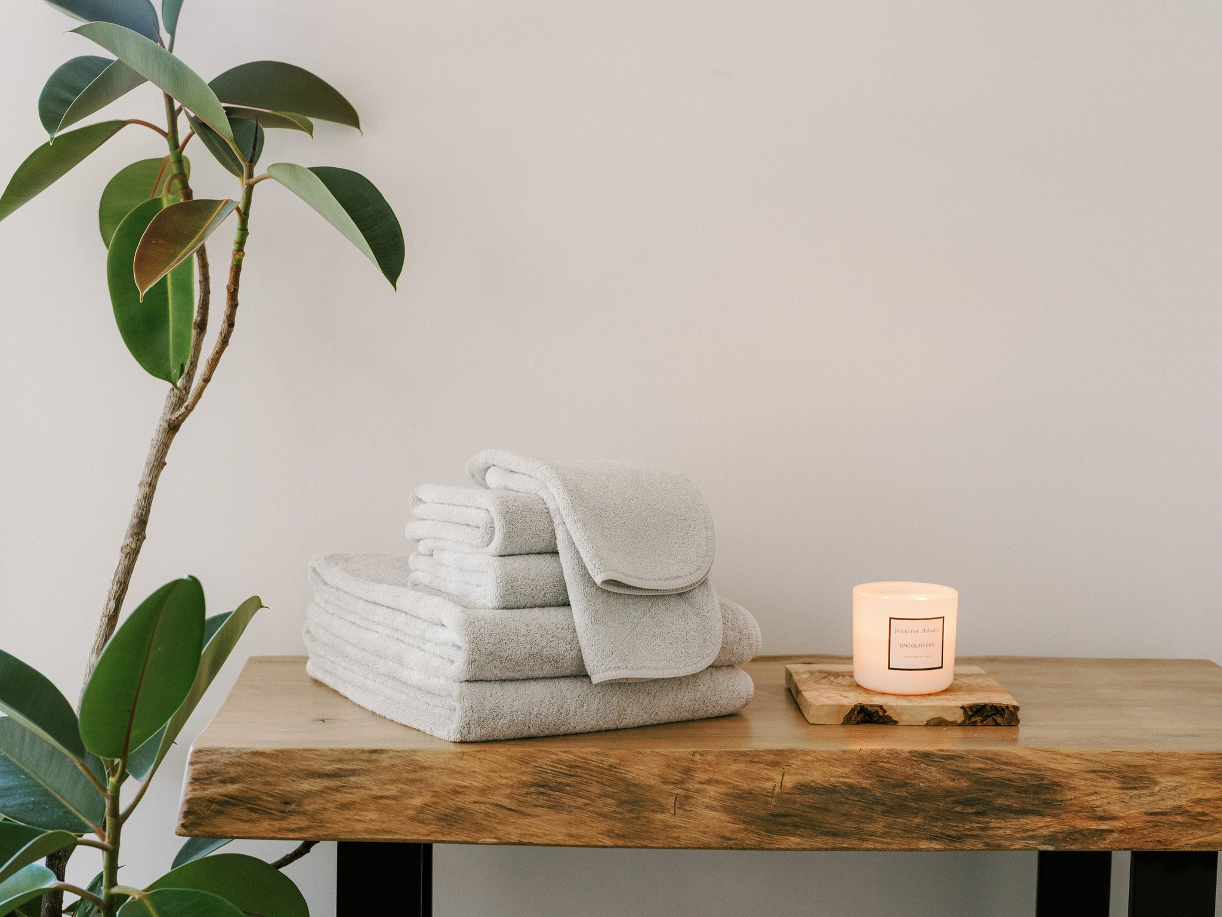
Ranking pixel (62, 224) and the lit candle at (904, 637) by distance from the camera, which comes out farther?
Pixel (62, 224)
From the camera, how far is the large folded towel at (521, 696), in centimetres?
97.7 centimetres
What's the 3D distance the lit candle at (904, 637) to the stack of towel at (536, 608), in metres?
0.298 metres
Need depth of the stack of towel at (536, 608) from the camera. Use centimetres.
101.0 centimetres
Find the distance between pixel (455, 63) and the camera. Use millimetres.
1293 millimetres
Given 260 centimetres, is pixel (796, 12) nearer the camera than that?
Yes
